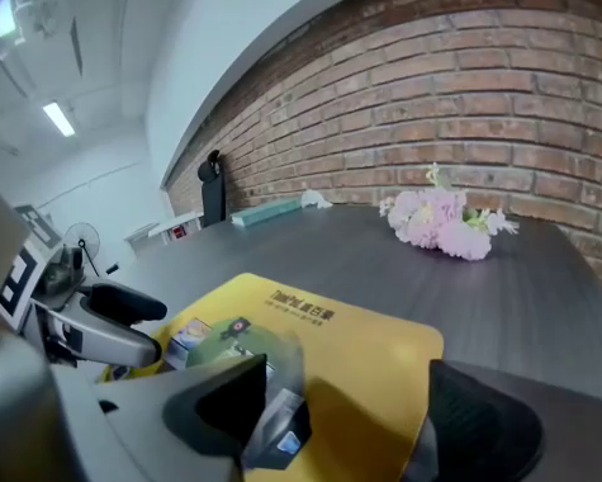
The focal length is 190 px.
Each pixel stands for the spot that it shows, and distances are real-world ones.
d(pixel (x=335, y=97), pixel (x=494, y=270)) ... 0.653 m
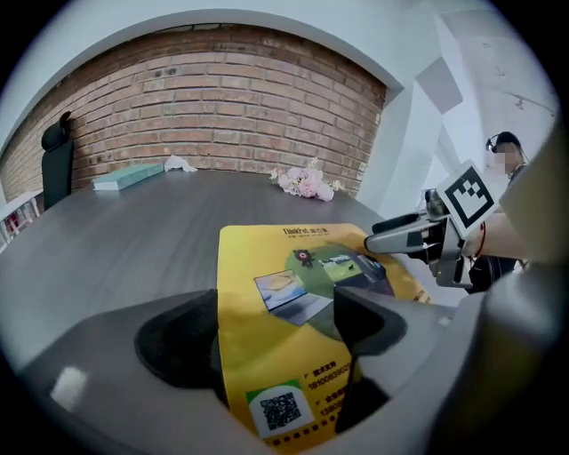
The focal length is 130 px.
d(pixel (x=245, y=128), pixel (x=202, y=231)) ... 0.512 m
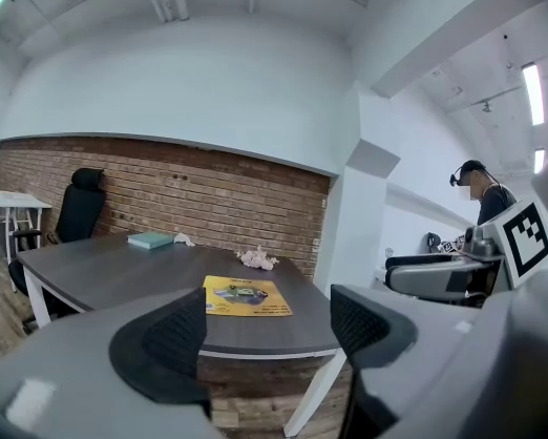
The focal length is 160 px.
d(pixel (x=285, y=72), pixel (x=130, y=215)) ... 1.590 m
